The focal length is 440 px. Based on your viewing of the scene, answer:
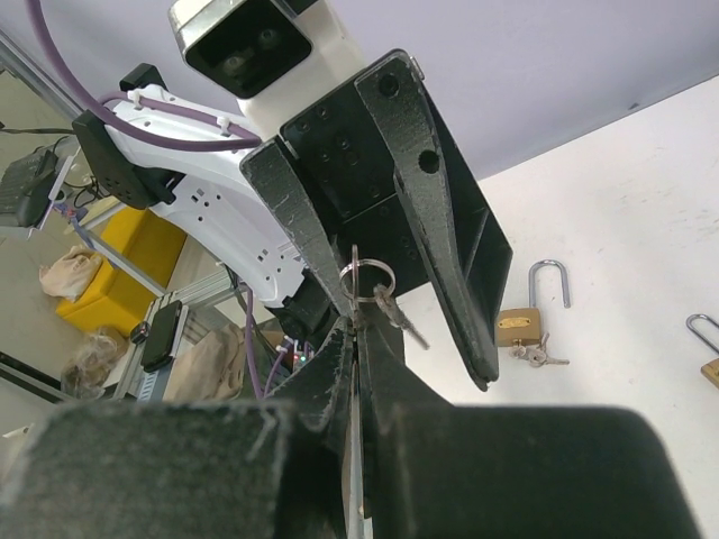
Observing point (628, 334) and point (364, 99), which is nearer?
point (364, 99)

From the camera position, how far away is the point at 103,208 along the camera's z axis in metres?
2.031

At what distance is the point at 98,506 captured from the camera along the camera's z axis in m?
0.030

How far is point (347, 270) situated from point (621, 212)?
0.539m

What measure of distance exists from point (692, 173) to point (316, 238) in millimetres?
601

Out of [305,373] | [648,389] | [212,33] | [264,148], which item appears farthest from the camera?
[648,389]

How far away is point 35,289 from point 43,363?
0.419 m

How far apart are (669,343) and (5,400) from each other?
2.663 m

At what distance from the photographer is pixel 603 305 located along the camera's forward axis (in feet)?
1.671

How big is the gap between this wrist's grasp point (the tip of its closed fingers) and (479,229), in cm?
7.4

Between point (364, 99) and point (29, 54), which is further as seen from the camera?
point (29, 54)

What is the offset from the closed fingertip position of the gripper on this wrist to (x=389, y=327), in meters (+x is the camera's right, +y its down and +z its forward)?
(0.014, 0.007, 0.044)

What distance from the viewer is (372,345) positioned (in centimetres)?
11.2

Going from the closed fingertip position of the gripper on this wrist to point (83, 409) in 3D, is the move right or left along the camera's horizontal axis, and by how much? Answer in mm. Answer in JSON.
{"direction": "left", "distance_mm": 21}

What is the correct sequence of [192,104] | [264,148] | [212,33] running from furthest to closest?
1. [192,104]
2. [264,148]
3. [212,33]

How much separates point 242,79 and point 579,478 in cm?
19.1

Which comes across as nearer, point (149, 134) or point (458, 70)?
point (149, 134)

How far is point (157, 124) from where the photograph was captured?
376mm

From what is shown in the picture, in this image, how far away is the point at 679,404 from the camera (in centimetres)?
41.1

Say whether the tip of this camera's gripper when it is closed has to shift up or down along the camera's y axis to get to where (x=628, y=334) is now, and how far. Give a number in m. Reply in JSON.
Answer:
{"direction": "down", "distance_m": 0.050}

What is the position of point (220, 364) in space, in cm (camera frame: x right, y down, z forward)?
(-34.5, 22.6, 107.1)

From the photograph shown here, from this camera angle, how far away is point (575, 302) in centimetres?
52.9

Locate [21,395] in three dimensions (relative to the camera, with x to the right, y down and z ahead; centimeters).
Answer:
(-168.8, 61.4, 215.1)

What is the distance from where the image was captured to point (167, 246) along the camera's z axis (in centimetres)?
301.6

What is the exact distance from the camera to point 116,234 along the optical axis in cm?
284.0

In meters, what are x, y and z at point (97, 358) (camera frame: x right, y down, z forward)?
(-1.451, 0.474, 2.379)

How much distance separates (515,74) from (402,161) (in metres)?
0.669
